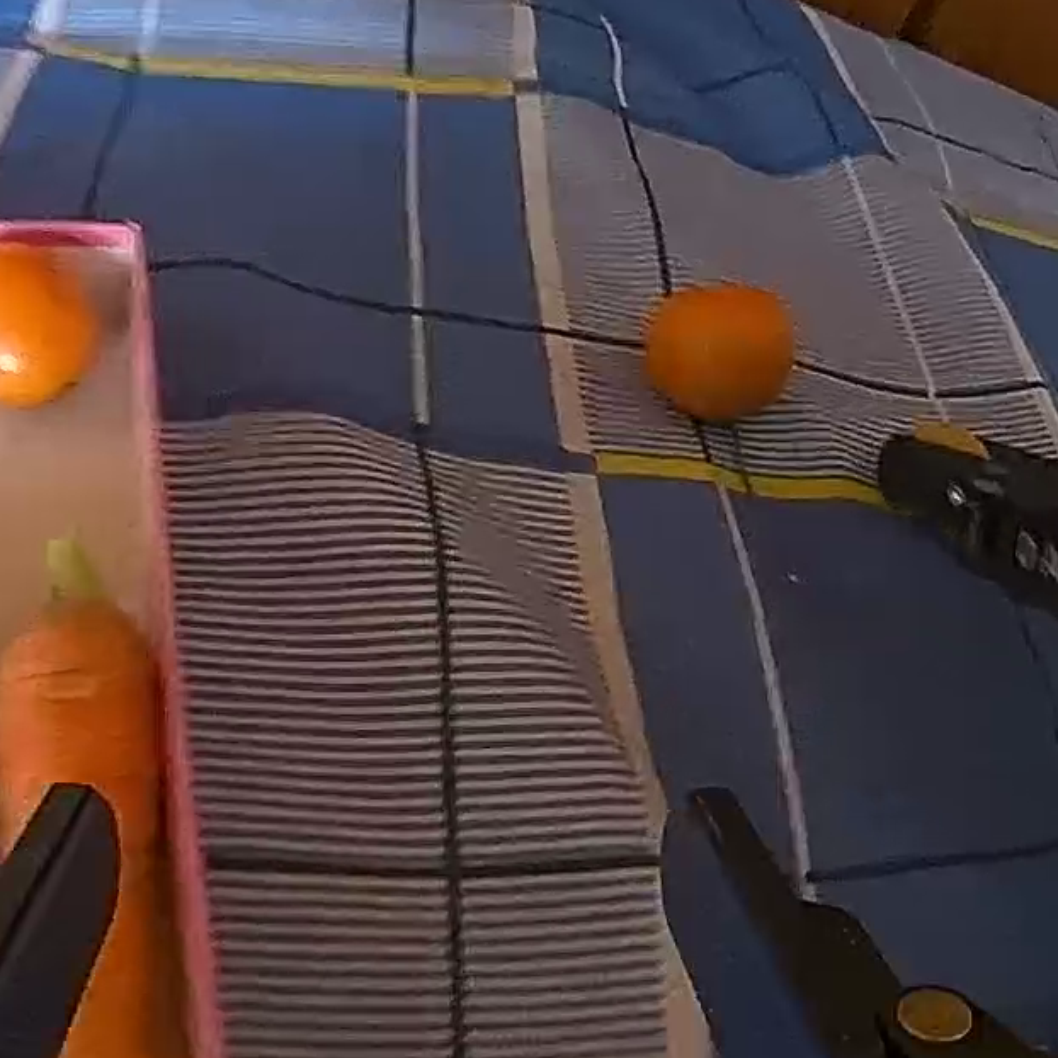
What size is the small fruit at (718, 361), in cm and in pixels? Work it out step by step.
Real size ≈ 3.7 cm
Endpoints: (718, 284), (718, 420)
Apparent size = 420 − 284 = 136 px
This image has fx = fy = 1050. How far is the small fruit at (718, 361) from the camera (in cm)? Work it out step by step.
Distance from the camera = focal length × real size ÷ apparent size = 1050 × 3.7 ÷ 136 = 28.6 cm
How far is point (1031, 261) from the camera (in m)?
0.373
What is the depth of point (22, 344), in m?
0.219
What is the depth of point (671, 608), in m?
0.239
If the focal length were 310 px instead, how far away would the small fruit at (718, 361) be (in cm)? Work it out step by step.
Distance from the camera = focal length × real size ÷ apparent size = 310 × 3.7 ÷ 136 = 8.4 cm
